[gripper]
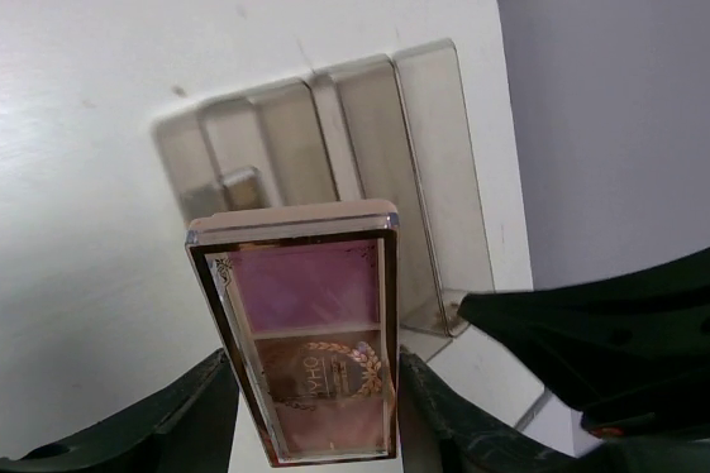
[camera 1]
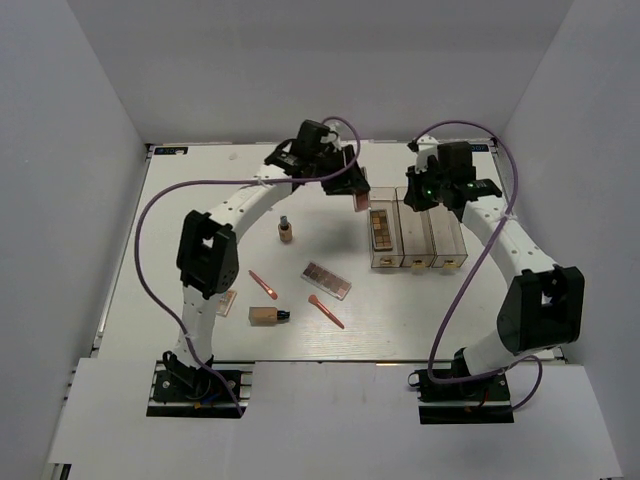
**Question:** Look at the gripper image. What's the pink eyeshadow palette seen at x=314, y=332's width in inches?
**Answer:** ~1.8 inches

